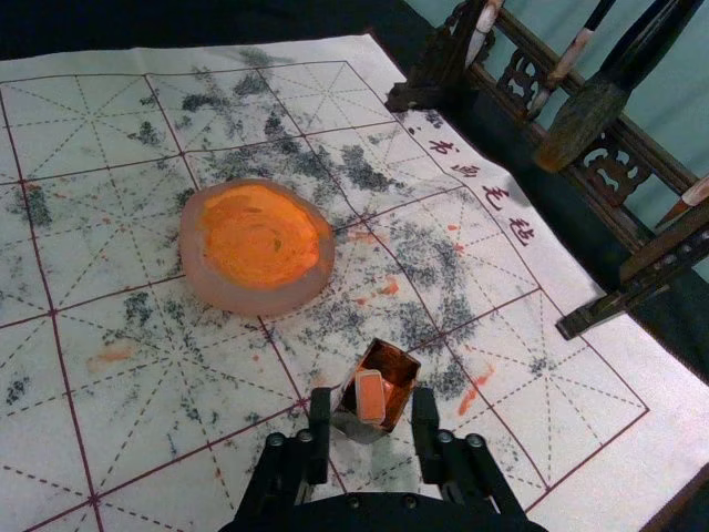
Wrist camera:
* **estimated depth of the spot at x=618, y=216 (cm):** 29.4
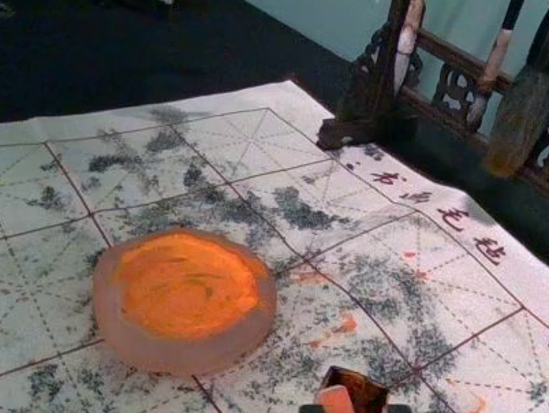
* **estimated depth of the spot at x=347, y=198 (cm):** 40.0
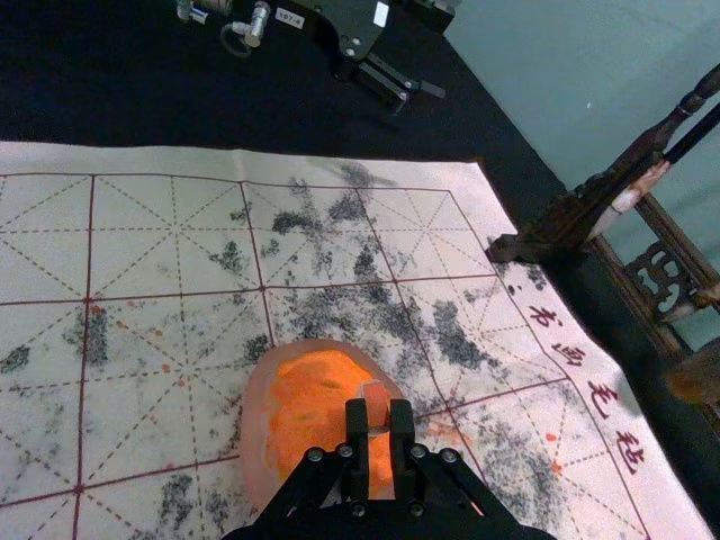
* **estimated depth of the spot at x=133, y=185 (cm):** 30.6
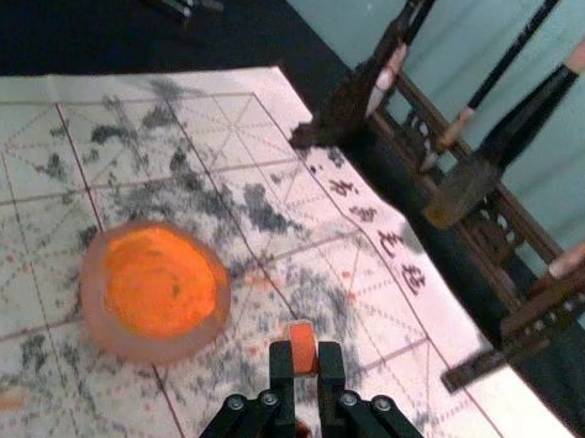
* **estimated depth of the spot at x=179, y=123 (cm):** 43.9
